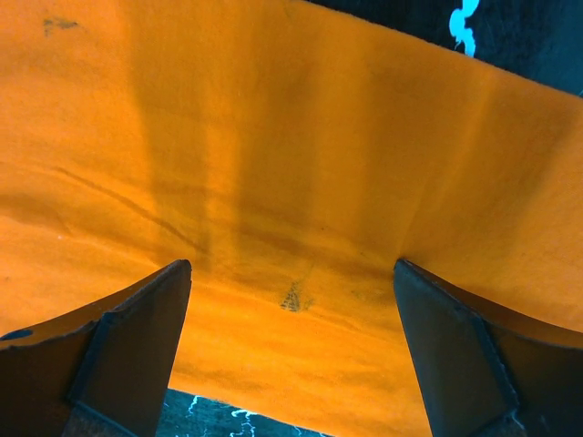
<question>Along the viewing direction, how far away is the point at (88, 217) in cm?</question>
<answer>15.8</answer>
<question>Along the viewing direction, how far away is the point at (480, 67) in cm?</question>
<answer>10.9</answer>
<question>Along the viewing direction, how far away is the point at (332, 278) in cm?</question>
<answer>15.4</answer>
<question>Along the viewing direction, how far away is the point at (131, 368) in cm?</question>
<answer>9.7</answer>
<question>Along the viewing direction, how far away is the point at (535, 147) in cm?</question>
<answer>11.6</answer>
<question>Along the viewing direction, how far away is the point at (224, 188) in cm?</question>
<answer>14.1</answer>
